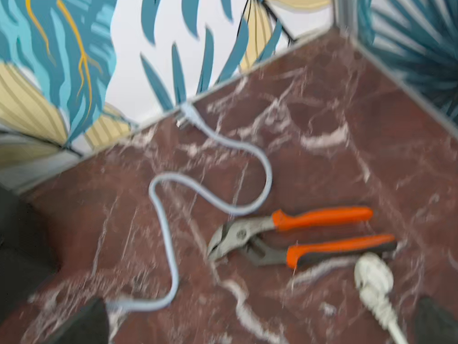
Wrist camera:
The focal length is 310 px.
Query: How far are you from the pliers near 236,235? Measure from the fingertips.
(A) 0.17 m
(B) 0.27 m
Result: (B) 0.27 m
